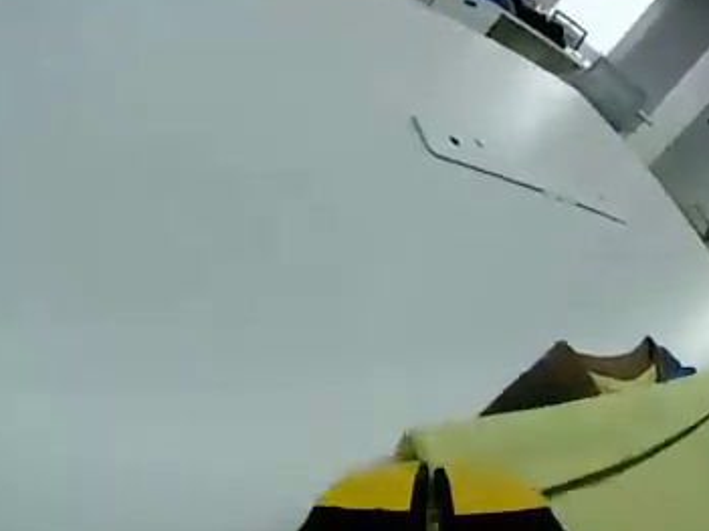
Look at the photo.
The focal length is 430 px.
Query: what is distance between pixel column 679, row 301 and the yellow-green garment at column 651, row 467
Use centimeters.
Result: 30.3 centimeters
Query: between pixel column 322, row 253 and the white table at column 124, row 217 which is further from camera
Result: Pixel column 322, row 253 is the farther one.
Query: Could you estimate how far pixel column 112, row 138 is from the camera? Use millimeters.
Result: 180 millimeters or so.
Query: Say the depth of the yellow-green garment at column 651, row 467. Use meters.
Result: Approximately 0.149 meters.
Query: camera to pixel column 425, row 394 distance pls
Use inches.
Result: Roughly 6.4 inches.
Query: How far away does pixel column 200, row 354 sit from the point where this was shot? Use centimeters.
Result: About 13.6 centimeters from the camera.
